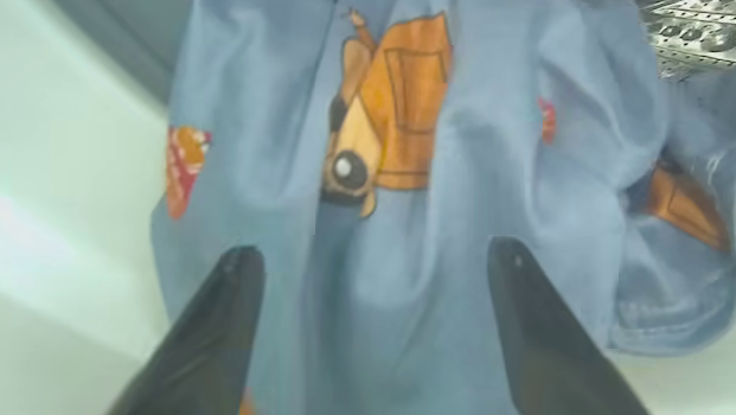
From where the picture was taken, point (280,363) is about 5.3in away.
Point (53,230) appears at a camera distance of 6.7in.
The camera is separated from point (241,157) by 4.9in.
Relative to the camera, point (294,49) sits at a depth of 5.1in.
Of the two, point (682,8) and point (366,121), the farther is point (682,8).
